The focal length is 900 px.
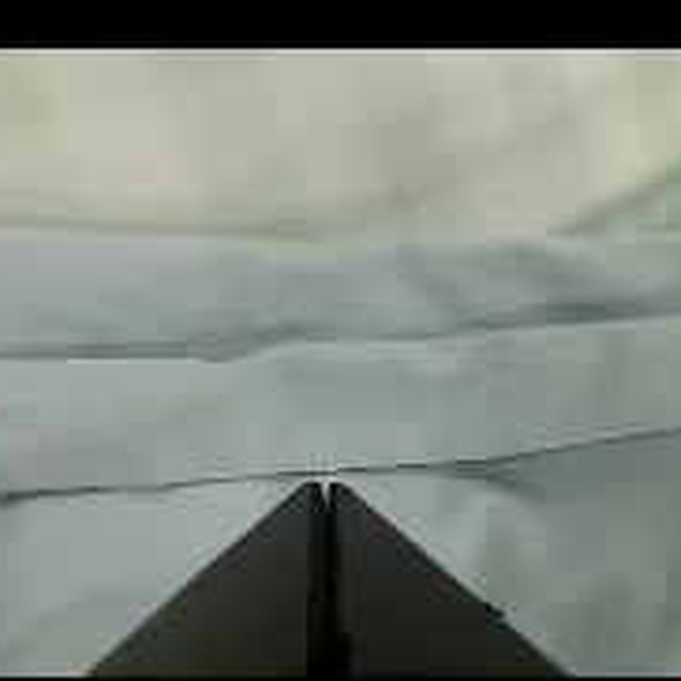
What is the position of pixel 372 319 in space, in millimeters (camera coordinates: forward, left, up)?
(360, -13, 8)

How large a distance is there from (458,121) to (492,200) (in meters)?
0.036

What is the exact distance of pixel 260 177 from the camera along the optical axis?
0.331 metres

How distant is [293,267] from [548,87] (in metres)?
0.162

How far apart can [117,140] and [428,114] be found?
0.443 feet

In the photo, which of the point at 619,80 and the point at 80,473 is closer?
the point at 80,473

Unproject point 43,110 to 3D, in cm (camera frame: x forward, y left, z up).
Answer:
(29.1, 9.5, 7.4)

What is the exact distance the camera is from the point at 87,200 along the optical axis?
29.5 centimetres

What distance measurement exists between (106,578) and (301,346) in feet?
0.363

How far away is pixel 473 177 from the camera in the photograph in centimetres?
38.8

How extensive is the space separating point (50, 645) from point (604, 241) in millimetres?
290

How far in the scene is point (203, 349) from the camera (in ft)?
1.070

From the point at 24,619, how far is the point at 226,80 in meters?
0.198

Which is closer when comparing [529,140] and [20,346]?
[20,346]

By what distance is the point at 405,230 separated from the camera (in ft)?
1.199

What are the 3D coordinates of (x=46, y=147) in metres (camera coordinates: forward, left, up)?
(0.290, 0.094, 0.062)

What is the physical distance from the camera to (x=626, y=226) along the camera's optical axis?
438 millimetres

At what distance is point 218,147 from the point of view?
323mm

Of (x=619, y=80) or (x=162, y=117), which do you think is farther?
(x=619, y=80)

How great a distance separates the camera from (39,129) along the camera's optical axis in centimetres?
28.9

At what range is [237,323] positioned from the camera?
32.8cm
